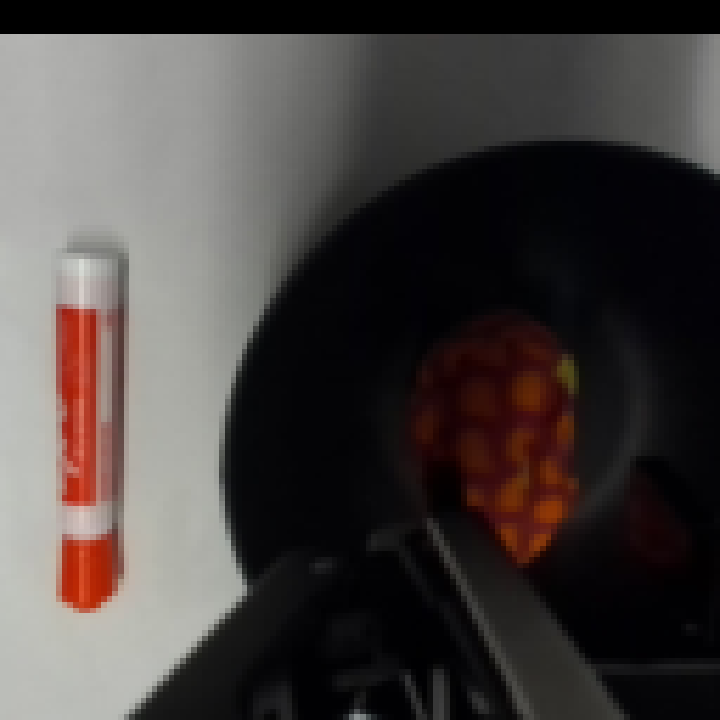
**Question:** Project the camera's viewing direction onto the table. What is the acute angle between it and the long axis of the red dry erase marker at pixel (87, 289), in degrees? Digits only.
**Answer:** 5

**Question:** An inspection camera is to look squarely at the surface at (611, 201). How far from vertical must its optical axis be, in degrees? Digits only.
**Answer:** 70

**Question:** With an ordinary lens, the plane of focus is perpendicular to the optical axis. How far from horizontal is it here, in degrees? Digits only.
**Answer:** 11

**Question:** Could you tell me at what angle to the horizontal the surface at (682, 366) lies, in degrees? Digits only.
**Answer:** 50

